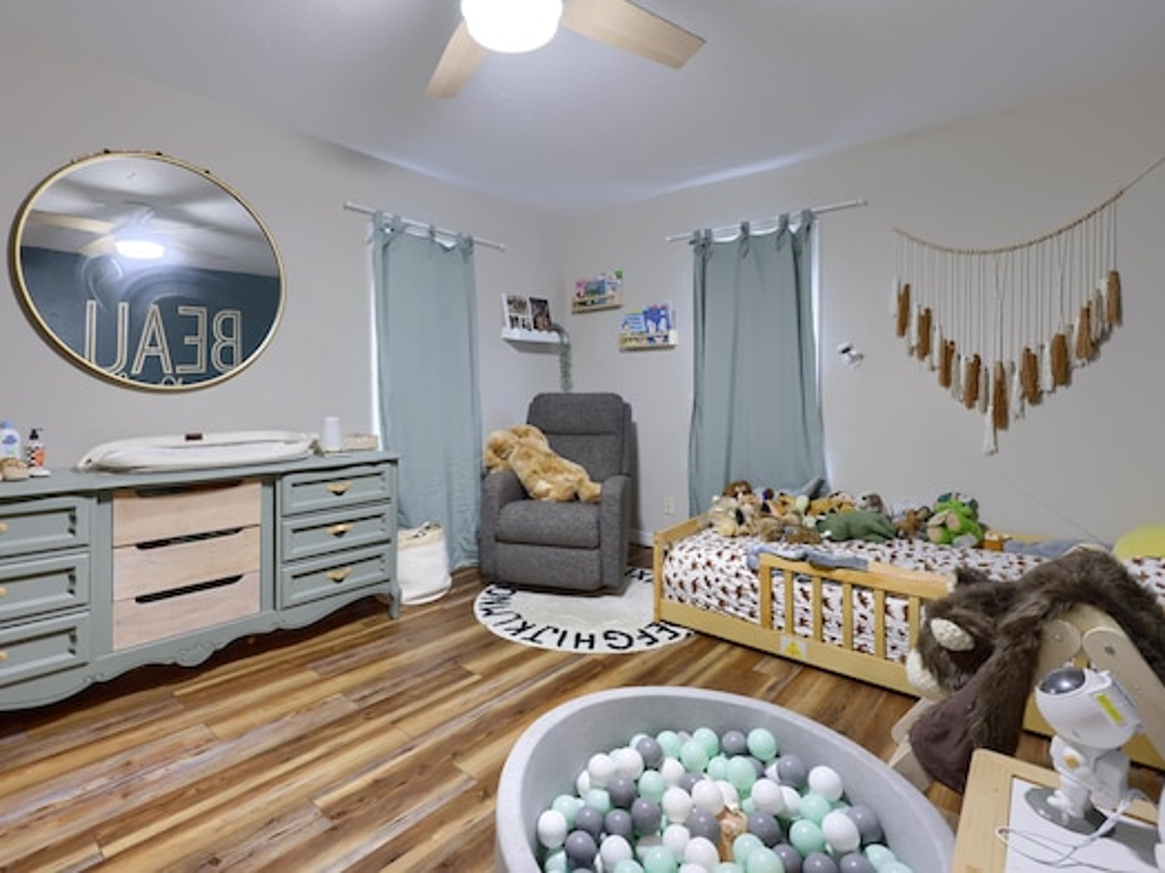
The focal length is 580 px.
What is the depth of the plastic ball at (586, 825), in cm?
126.2
